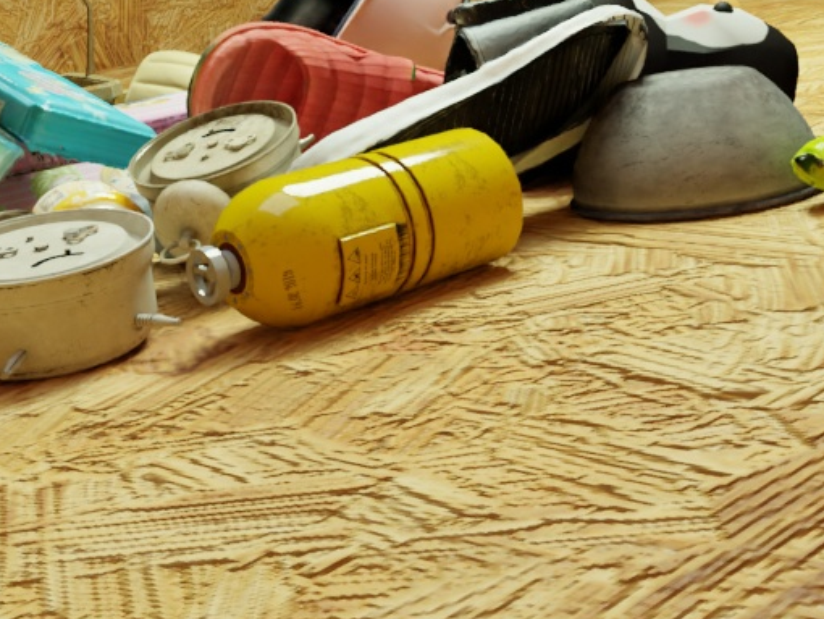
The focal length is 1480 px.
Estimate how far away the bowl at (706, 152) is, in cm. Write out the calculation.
Endpoints: (574, 159), (814, 135)
Physical size: about 13.6 cm
Size in the image = sqrt((814 - 574)^2 + (159 - 135)^2) = 241 px
Distance from the camera = focal length * physical size / size in the image = 1480 * 13.6 / 241 = 83.5 cm
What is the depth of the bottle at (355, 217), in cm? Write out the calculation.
Endpoints: (189, 284), (518, 178)
Physical size: about 16.2 cm
Size in the image = sqrt((518 - 189)^2 + (284 - 178)^2) = 346 px
Distance from the camera = focal length * physical size / size in the image = 1480 * 16.2 / 346 = 69.3 cm
